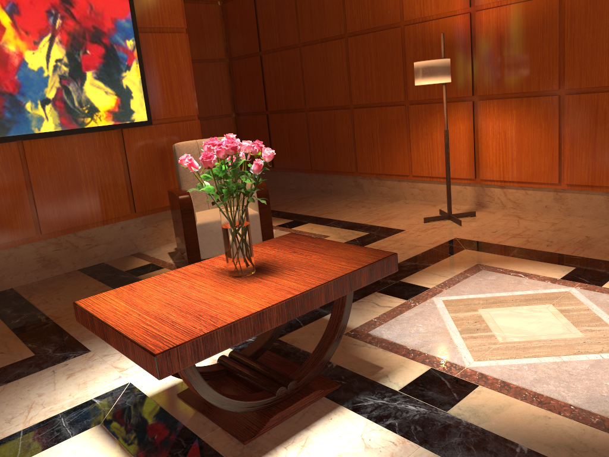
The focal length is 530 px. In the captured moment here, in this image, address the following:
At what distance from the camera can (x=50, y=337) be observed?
3123 millimetres

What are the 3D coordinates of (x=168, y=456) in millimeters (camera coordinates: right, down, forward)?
(-506, 921, 1952)

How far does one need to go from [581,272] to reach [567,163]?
4.93 feet

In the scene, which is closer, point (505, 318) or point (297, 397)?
point (297, 397)

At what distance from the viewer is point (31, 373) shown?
8.84 feet

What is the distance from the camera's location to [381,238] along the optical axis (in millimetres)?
4487

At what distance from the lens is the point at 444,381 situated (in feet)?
7.42

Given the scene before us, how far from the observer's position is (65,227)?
4.34 meters

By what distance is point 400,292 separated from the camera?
10.8 ft

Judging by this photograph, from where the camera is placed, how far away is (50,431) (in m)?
2.18

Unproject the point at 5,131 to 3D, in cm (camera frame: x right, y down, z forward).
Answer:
(-223, -56, 393)

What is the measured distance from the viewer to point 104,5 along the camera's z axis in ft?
14.2

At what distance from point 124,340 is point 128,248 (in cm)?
316

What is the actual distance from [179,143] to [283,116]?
2.82 m

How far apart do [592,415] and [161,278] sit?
5.85 ft

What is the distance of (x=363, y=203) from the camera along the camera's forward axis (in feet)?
19.5

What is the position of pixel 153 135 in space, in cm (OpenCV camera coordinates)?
(-137, -65, 477)

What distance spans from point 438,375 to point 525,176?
303 cm

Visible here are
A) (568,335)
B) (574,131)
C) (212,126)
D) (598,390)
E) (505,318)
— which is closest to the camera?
(598,390)

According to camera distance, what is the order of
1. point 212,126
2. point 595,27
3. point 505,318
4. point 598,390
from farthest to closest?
point 212,126, point 595,27, point 505,318, point 598,390

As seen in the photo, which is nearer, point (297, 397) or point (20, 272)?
point (297, 397)

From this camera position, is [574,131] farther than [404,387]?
Yes

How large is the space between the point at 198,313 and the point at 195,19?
6.35 metres
